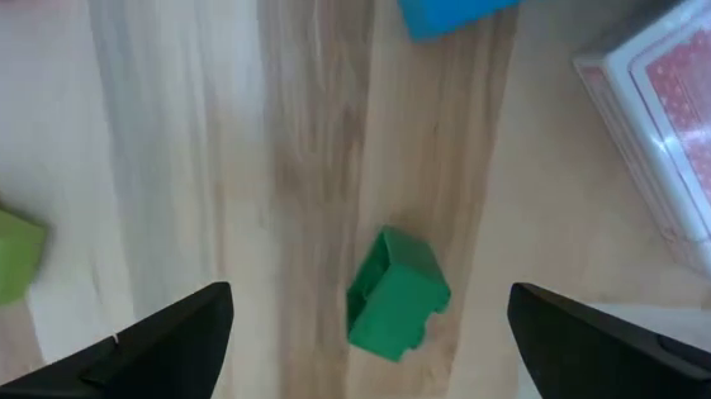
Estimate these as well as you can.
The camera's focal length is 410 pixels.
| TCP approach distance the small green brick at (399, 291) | 1.3 centimeters |
